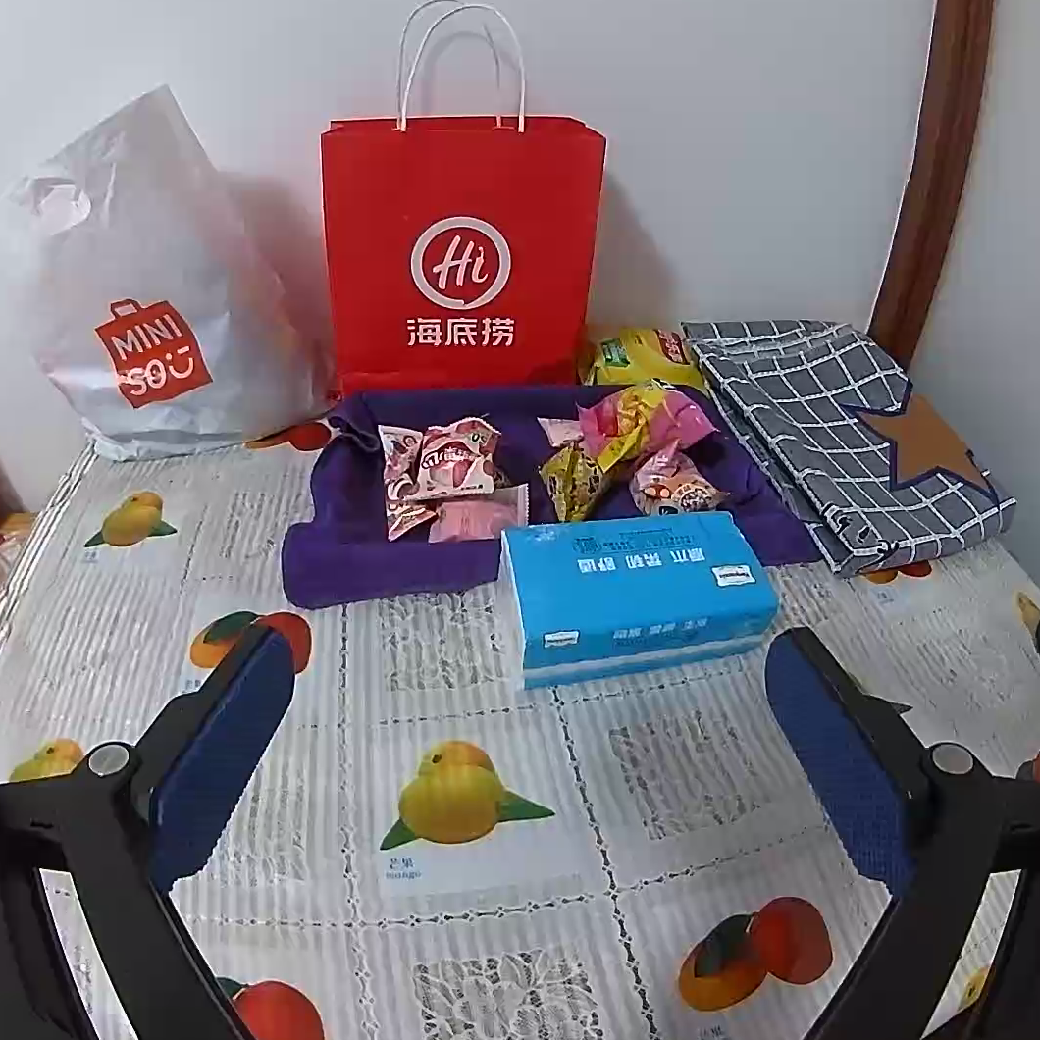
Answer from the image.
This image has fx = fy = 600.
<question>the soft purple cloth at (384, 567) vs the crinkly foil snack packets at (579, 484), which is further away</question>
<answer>The crinkly foil snack packets.</answer>
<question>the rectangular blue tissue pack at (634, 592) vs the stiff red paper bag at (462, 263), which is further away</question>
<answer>The stiff red paper bag.</answer>
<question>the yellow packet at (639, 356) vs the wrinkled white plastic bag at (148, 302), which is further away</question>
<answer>The yellow packet.</answer>
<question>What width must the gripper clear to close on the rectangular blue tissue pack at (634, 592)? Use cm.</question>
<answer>Approx. 9.4 cm.</answer>
